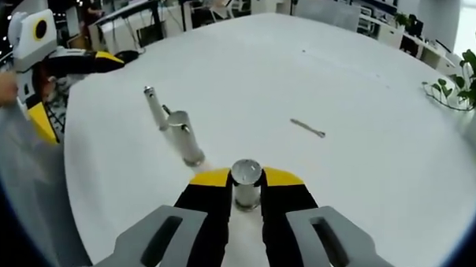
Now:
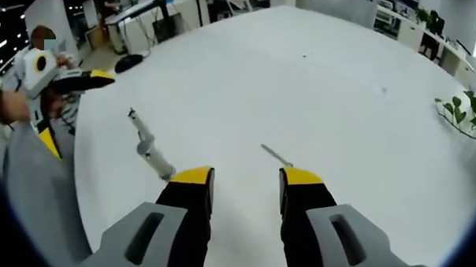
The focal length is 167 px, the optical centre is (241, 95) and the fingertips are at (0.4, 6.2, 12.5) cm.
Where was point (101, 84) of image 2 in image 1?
[105, 69]
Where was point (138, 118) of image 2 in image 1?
[155, 96]
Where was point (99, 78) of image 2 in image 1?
[105, 60]
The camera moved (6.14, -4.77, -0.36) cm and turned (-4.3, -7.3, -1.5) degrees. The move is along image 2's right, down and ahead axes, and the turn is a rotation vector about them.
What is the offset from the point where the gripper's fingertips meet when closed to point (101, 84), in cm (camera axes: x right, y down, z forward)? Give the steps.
Same point in image 1: (105, 69)
Lens distortion: too large to triangulate
Estimated depth ≈ 20.5 cm
Right of the camera ≈ -23.3 cm
Down from the camera ≈ -1.8 cm
From the fingertips = (right, down, depth) - fingertips = (-23.3, -1.8, 20.5) - (0.4, 6.2, 12.5) = (-23.7, -8.0, 8.0) cm
Between the fingers? no
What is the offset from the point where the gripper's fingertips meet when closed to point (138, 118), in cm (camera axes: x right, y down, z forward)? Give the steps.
Same point in image 1: (155, 96)
Lens distortion: too large to triangulate
Estimated depth ≈ 20.3 cm
Right of the camera ≈ -14.6 cm
Down from the camera ≈ 3.3 cm
From the fingertips = (right, down, depth) - fingertips = (-14.6, 3.3, 20.3) - (0.4, 6.2, 12.5) = (-15.0, -2.9, 7.8) cm
Between the fingers? no
